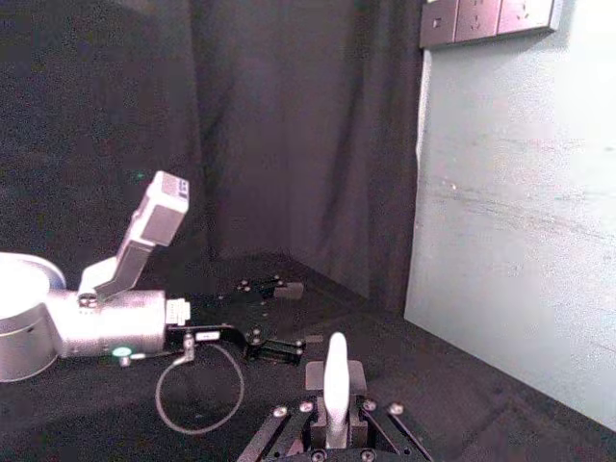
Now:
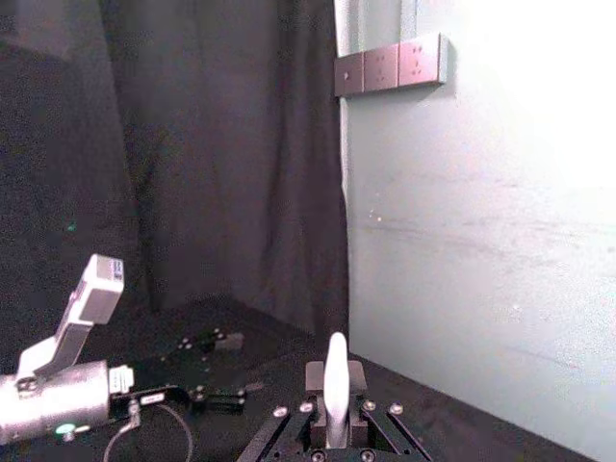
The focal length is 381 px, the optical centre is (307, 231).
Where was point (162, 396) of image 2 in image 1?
[217, 334]
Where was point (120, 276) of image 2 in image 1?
[185, 197]
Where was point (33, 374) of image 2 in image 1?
[93, 291]
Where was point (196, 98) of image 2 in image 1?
[271, 41]
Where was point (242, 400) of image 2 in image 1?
[299, 351]
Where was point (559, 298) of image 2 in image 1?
out of view
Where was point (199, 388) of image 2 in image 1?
[256, 332]
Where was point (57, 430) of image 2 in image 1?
[114, 352]
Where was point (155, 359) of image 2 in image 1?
[213, 297]
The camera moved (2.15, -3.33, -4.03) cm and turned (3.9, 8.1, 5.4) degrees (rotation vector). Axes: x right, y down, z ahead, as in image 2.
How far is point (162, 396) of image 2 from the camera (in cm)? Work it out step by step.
Match in image 1: (217, 334)
Lens distortion: small
Corrected for the turn = (217, 334) rotated by (-3.9, -8.1, -5.4) degrees = (167, 379)
Disparity in y = 379 - 396 = -17 px
Pixels from centre = 379 - 231 = 148 px
Depth = (focal length · move down - pixels from centre · move ahead) / disparity = (381 · (-3.33) - 148 · (-4.03)) / (-17) = (-1268.73 - (-596.44)) / (-17) = -672.29 / (-17) = 39.5 cm
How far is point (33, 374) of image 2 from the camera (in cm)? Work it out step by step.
Match in image 1: (93, 291)
Lens distortion: small
Corrected for the turn = (93, 291) rotated by (-3.9, -8.1, -5.4) degrees = (20, 350)
Disparity in y = 350 - 374 = -24 px
Pixels from centre = 350 - 231 = 119 px
Depth = (focal length · move down - pixels from centre · move ahead) / disparity = (381 · (-3.33) - 119 · (-4.03)) / (-24) = (-1268.73 - (-479.57)) / (-24) = -789.16 / (-24) = 32.9 cm
